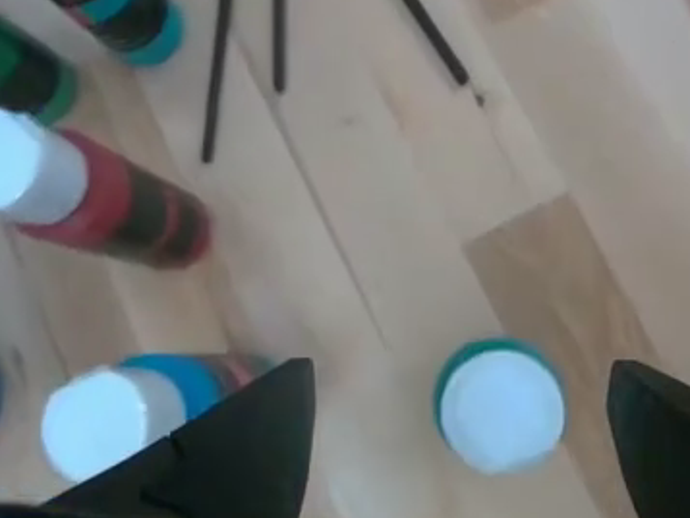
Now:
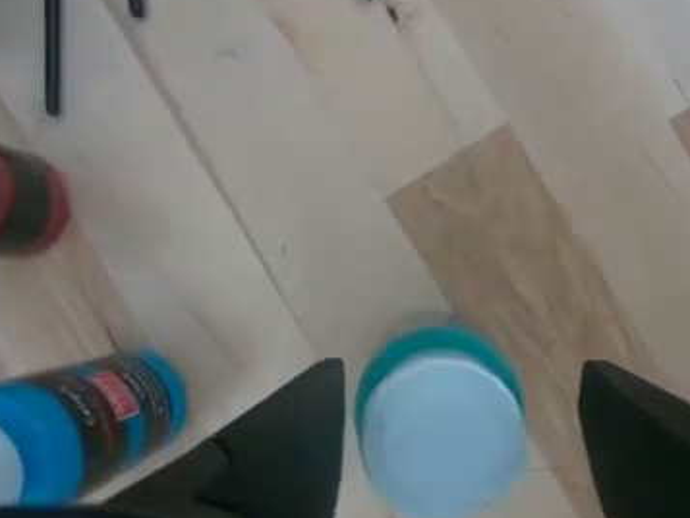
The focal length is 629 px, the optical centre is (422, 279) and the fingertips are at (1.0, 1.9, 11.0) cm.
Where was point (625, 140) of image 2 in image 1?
[667, 211]
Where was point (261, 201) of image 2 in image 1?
[361, 240]
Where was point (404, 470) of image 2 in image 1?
[469, 433]
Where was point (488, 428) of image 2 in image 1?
[536, 415]
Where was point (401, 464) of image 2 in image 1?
[467, 430]
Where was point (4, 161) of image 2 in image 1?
[175, 195]
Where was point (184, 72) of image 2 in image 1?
[310, 135]
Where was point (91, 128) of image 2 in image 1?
[233, 174]
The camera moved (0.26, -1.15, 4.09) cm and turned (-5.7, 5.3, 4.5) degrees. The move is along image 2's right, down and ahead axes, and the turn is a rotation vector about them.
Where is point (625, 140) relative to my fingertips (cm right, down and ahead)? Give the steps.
Same point in image 1: (667, 211)
Lens distortion: small
With the camera's turn undone = (667, 211) rotated by (5.7, -5.3, -4.5) degrees = (597, 133)
Disparity in x = 597 - 625 = -28 px
Pixels from centre = 597 - 422 = 175 px
Depth = (focal length * move right - pixels from centre * move ahead) / disparity = (629 * 0.26 - 175 * 4.09) / (-28) = (163.54 - 715.75) / (-28) = -552.21 / (-28) = 19.7 cm
Right of the camera = (x - centre x) * depth / focal length = (625 - 422) * 19.7 / 629 = 6.4 cm
Down from the camera = (y - centre y) * depth / focal length = (140 - 279) * 19.7 / 629 = -4.4 cm
Offset = (right, down, depth) - fingertips = (6.4, -4.4, 19.7) - (1.0, 1.9, 11.0) = (5.4, -6.3, 8.7) cm
Between the fingers? no
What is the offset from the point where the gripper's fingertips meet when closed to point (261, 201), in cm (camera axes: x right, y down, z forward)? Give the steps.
Same point in image 1: (361, 240)
Lens distortion: small
With the camera's turn undone = (361, 240) rotated by (5.7, -5.3, -4.5) degrees = (295, 183)
Disparity in x = 295 - 261 = 34 px
Pixels from centre = 295 - 422 = -127 px
Depth = (focal length * move right - pixels from centre * move ahead) / disparity = (629 * 0.26 - (-127) * 4.09) / 34 = (163.54 - (-519.43)) / 34 = 682.97 / 34 = 20.1 cm
Right of the camera = (x - centre x) * depth / focal length = (261 - 422) * 20.1 / 629 = -5.1 cm
Down from the camera = (y - centre y) * depth / focal length = (201 - 279) * 20.1 / 629 = -2.5 cm
Offset = (right, down, depth) - fingertips = (-5.1, -2.5, 20.1) - (1.0, 1.9, 11.0) = (-6.1, -4.4, 9.1) cm
Between the fingers? no
